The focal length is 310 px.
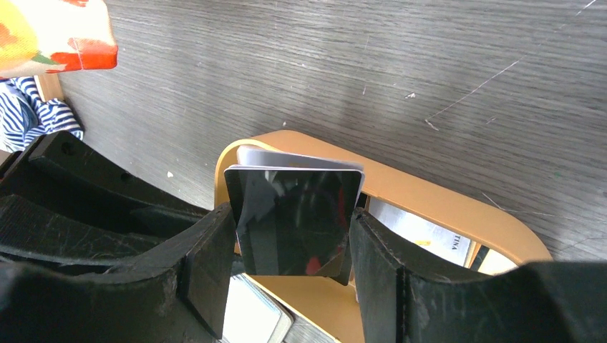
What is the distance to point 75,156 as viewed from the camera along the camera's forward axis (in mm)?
164

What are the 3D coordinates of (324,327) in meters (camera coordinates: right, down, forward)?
(0.015, 0.091, 0.183)

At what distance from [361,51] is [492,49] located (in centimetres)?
6.1

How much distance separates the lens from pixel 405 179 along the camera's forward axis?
0.153m

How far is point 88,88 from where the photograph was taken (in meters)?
0.380

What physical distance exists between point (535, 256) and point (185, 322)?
0.127m

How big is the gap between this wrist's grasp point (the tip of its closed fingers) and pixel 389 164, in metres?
0.064

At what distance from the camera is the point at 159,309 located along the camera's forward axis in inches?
2.54

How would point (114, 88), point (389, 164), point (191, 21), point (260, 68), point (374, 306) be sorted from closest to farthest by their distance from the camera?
point (374, 306) → point (389, 164) → point (260, 68) → point (191, 21) → point (114, 88)

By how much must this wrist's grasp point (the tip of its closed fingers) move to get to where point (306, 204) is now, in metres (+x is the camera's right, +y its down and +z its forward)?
(0.006, -0.005, -0.010)

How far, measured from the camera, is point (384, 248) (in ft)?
0.302

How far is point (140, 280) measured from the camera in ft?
0.202

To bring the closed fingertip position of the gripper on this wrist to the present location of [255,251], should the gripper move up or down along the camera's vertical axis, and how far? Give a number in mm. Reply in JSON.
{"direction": "down", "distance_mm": 21}

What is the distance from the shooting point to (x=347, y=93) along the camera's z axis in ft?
0.580

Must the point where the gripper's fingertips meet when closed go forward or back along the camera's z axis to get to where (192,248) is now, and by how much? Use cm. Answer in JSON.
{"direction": "back", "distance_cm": 5.7}

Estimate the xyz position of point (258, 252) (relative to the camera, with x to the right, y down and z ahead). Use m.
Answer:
(-0.021, 0.039, 0.157)

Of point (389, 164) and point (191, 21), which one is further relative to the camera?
point (191, 21)

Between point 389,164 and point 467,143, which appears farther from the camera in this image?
point 389,164

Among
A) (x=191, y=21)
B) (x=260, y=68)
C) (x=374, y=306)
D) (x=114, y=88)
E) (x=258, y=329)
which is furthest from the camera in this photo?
(x=114, y=88)

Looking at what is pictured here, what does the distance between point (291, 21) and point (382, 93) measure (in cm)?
7.2

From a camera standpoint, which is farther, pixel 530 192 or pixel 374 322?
pixel 530 192

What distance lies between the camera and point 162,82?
28.2cm

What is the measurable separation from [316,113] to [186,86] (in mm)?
132

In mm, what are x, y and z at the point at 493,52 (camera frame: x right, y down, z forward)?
(83, -53, 131)

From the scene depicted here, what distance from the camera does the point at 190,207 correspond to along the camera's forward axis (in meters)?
0.188

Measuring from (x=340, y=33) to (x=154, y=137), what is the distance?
23.1 cm

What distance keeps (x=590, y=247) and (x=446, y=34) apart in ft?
0.365
